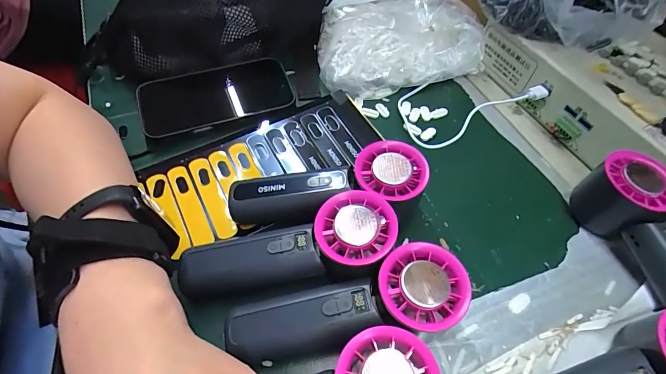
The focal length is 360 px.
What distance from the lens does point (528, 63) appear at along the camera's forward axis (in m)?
0.379

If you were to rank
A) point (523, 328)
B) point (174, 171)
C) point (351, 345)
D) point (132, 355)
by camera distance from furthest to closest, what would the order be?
point (174, 171), point (523, 328), point (351, 345), point (132, 355)

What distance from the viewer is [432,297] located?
223mm

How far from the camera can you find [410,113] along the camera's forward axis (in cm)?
38.7

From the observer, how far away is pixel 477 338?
0.260 m

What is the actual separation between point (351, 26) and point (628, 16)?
26.3 centimetres

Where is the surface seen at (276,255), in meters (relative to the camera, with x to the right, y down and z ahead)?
(-0.040, 0.048, 0.255)

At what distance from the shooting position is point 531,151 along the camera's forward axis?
14.57 inches

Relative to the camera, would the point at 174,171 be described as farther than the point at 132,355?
Yes

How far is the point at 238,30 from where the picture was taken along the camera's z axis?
1.268ft

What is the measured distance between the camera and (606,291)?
0.286 metres

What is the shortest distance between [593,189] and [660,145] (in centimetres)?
6.3

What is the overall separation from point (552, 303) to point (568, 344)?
0.097ft

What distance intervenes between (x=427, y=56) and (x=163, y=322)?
1.166 ft

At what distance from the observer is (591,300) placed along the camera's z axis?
0.280m

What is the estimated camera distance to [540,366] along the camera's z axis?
9.90 inches

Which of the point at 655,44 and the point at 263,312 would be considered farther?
the point at 655,44

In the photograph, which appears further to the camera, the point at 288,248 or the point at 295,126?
the point at 295,126

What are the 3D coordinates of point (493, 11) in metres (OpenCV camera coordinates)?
(0.175, -0.192, 0.395)

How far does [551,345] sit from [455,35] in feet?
1.097

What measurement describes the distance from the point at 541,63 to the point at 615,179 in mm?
145

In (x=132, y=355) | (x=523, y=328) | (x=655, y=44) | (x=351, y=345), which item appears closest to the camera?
(x=132, y=355)

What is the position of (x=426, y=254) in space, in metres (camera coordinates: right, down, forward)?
(0.064, 0.046, 0.247)
